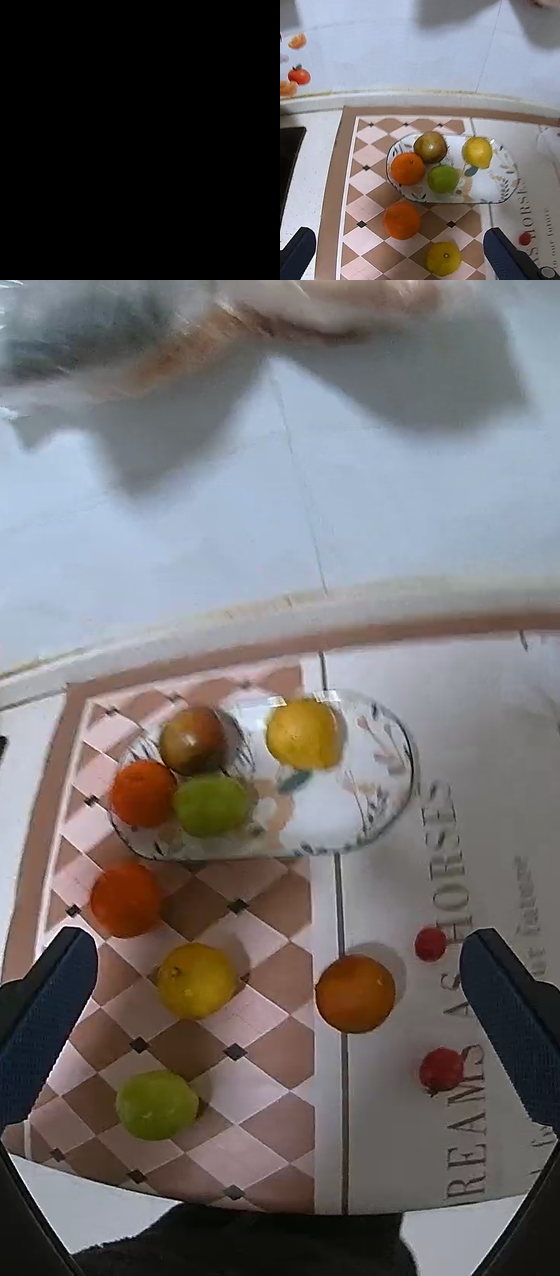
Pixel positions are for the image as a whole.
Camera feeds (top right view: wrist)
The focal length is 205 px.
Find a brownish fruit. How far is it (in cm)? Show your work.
Pixel: (430, 146)
Opposite edges: (421, 135), (442, 159)
Span in the image = √((442 − 421)² + (159 − 135)²) = 32 px
Actual span ≈ 6.2 cm
Distance = focal length × actual span / span in the image = 205 × 6.2 / 32 = 39.7 cm
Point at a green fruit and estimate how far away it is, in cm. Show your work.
Pixel: (443, 179)
Opposite edges: (426, 177), (459, 181)
Span in the image = √((459 − 426)² + (181 − 177)²) = 33 px
Actual span ≈ 6.1 cm
Distance = focal length × actual span / span in the image = 205 × 6.1 / 33 = 37.9 cm
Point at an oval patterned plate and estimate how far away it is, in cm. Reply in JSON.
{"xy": [504, 183], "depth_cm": 39.5}
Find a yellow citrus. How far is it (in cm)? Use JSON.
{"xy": [444, 258], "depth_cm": 28.6}
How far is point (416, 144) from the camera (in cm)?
39.3
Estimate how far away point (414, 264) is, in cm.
33.4
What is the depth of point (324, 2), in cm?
27.4
